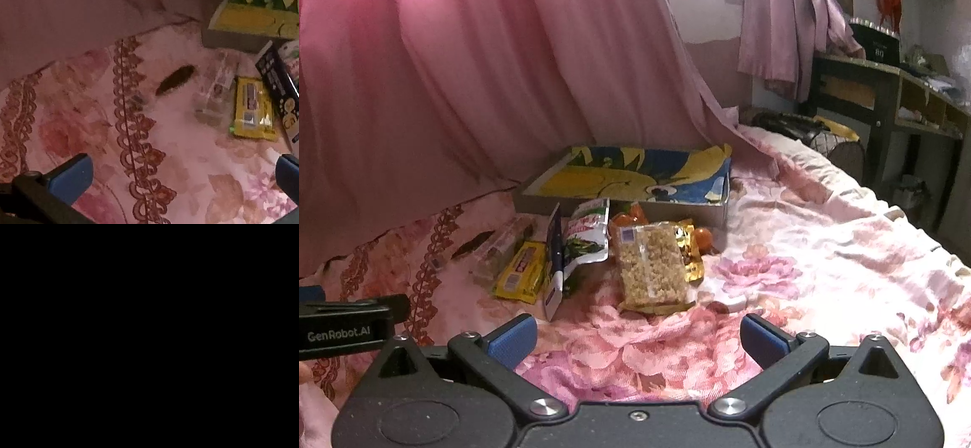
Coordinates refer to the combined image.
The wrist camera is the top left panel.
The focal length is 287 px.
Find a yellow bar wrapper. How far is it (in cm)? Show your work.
Position in the image: (250, 109)
Edges: (233, 106), (273, 110)
Size in the image = √((273 - 233)² + (110 - 106)²) = 40 px
True size ≈ 5.2 cm
Distance = focal length · true size / size in the image = 287 · 5.2 / 40 = 37.3 cm
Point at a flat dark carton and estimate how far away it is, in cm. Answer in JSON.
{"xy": [289, 101], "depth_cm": 33.2}
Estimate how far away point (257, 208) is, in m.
0.253
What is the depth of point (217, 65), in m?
0.395
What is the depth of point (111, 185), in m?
0.276
